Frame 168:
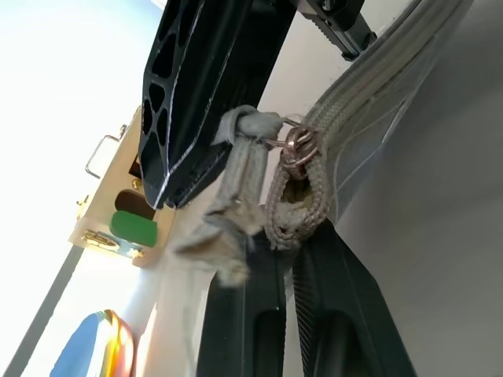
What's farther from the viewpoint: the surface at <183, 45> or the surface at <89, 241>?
As for the surface at <183, 45> and the surface at <89, 241>, the farther away is the surface at <89, 241>.

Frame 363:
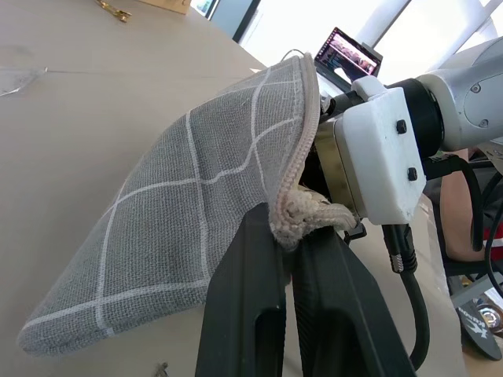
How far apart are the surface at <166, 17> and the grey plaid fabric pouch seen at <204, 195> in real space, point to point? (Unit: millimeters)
The surface at <166, 17> and the grey plaid fabric pouch seen at <204, 195> are 503 millimeters apart.

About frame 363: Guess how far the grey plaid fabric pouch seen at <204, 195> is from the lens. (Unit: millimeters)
The grey plaid fabric pouch seen at <204, 195> appears at a camera distance of 117 millimeters.

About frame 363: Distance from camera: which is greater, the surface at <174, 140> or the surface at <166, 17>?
From the camera's viewpoint, the farther of the surface at <174, 140> and the surface at <166, 17> is the surface at <166, 17>.

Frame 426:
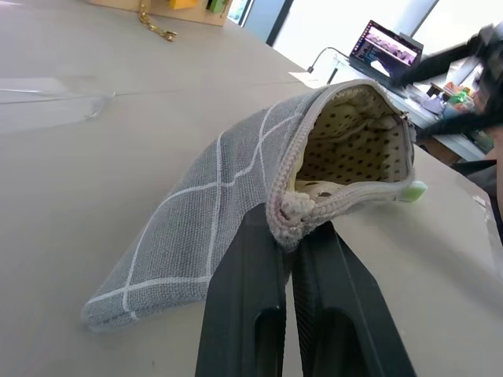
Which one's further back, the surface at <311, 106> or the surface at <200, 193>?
Given the surface at <311, 106> and the surface at <200, 193>, the farther one from the lens is the surface at <200, 193>.

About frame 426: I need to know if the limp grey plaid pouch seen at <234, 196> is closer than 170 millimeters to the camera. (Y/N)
Y

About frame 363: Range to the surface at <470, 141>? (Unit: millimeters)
The surface at <470, 141> is at a depth of 159 millimeters.

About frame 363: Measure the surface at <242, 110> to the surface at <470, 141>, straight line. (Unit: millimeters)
A straight line from the surface at <242, 110> to the surface at <470, 141> would be 120 millimeters long.

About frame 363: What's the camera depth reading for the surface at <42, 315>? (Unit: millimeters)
From the lens, the surface at <42, 315> is about 99 millimeters away.

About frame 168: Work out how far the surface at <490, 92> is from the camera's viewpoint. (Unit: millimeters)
Looking through the camera, the surface at <490, 92> is about 144 millimeters away.

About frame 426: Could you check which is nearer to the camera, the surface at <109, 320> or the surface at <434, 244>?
Weighing the surface at <109, 320> against the surface at <434, 244> for camera distance, the nearer is the surface at <109, 320>.

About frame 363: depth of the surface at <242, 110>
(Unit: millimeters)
The camera is separated from the surface at <242, 110> by 127 millimeters.

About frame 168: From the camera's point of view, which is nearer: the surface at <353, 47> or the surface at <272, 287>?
In the comparison between the surface at <353, 47> and the surface at <272, 287>, the closer to the camera is the surface at <272, 287>.

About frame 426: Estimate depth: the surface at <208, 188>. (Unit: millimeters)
Looking through the camera, the surface at <208, 188> is about 136 millimeters away.

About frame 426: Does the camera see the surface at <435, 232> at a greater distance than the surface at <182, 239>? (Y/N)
Y

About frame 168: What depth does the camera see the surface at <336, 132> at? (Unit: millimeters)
Looking through the camera, the surface at <336, 132> is about 80 millimeters away.

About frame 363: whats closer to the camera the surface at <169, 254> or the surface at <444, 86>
Checking the surface at <169, 254> against the surface at <444, 86>, the one with less depth is the surface at <169, 254>.

